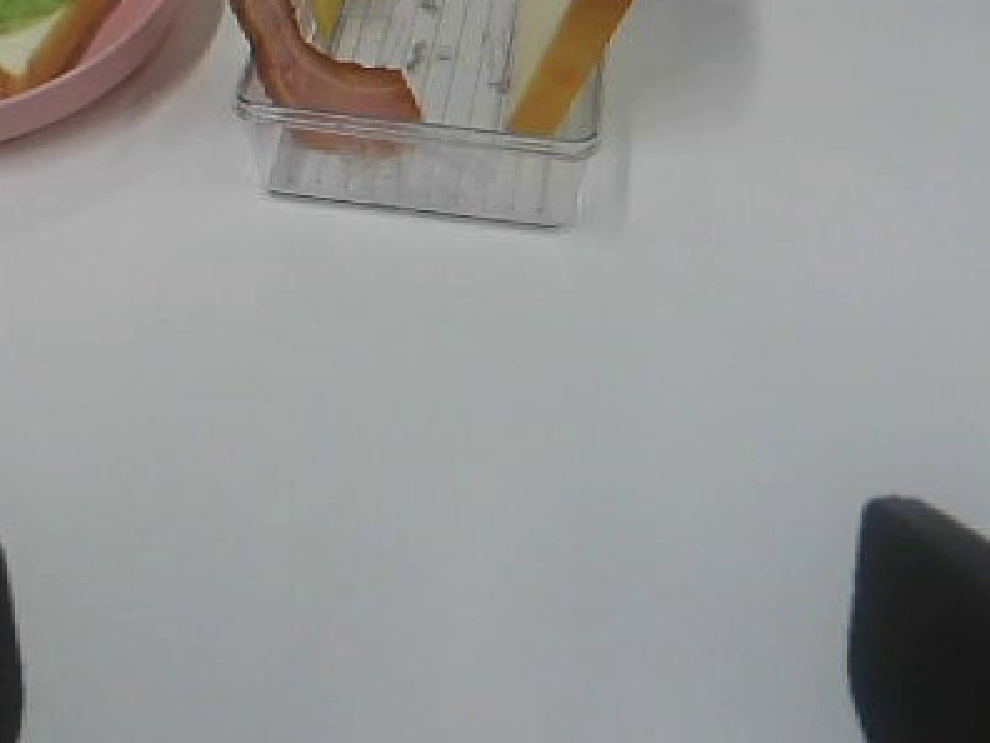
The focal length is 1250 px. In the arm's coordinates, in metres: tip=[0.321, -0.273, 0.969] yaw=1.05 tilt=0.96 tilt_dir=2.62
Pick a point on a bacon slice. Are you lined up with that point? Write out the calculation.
Bacon slice: at (301, 78)
Where the gripper would land if lowered straight down: below the picture
Offset right in the picture ≈ -0.034 m
Offset up in the picture ≈ 0.282 m
Picture right, in the arm's axes = (cos(yaw), sin(yaw)) = (cos(1.05), sin(1.05)) = (0.498, 0.867)
Picture up, in the arm's axes = (-sin(yaw), cos(yaw)) = (-0.867, 0.498)
Move = offset right × picture right + offset up × picture up = -0.034 × (0.498, 0.867) + 0.282 × (-0.867, 0.498) = (-0.261, 0.111) m
Goal = tip + move = (0.321, -0.273) + (-0.261, 0.111) = (0.060, -0.162) m
Distance to move = √((-0.261)² + 0.111²) = 0.284 m
Lined up (within 0.02 m)? 0.284 ≥ 0.02, so no
